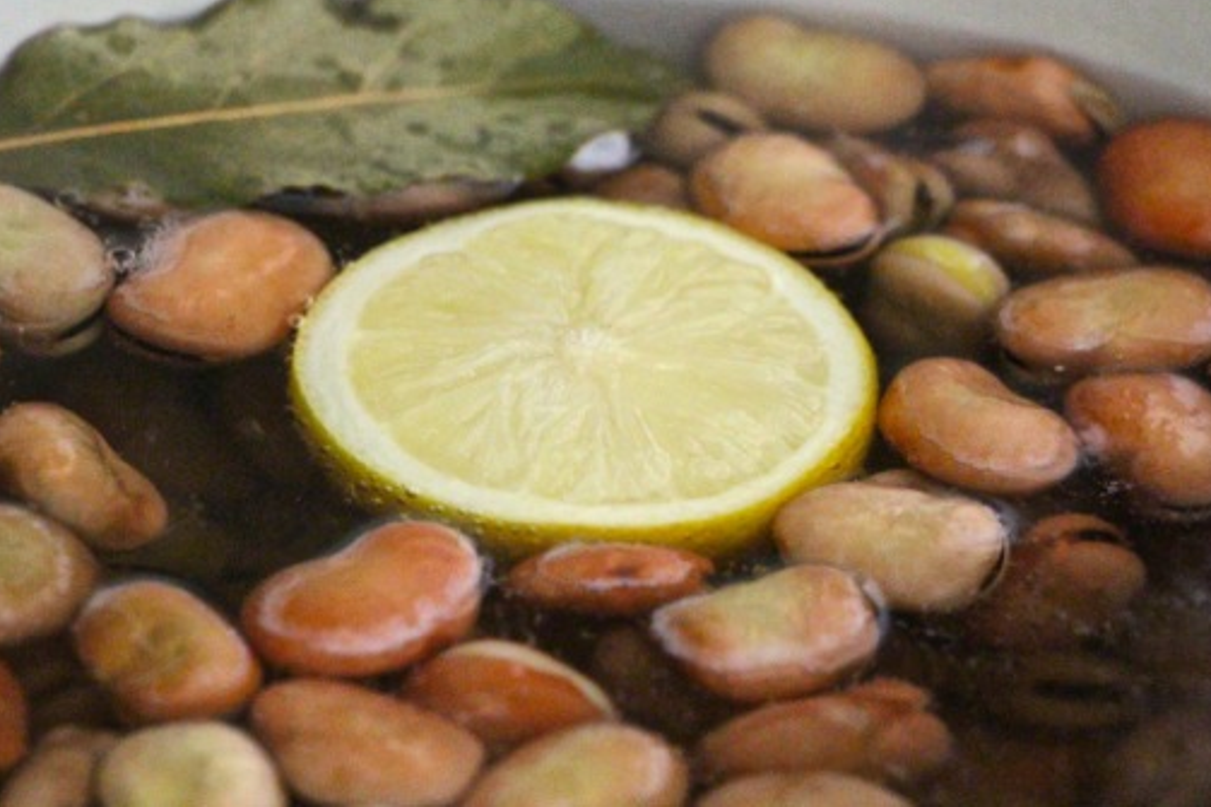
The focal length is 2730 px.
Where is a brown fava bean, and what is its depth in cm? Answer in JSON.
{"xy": [834, 735], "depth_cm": 21.4}
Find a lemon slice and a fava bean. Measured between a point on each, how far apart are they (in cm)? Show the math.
Lemon slice: pixel (586, 379), depth ≈ 25.3 cm
Fava bean: pixel (369, 603), depth ≈ 22.1 cm
Gap across the image ≈ 2.5 cm
Depth gap = 25.3 − 22.1 = 3.2 cm
Distance = √(gap across the image² + depth gap²) = √(2.5² + 3.2²) = 4.1 cm
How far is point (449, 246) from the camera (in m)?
0.268
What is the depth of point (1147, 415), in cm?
24.4
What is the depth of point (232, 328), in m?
0.255
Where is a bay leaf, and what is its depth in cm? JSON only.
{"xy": [294, 95], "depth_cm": 29.3}
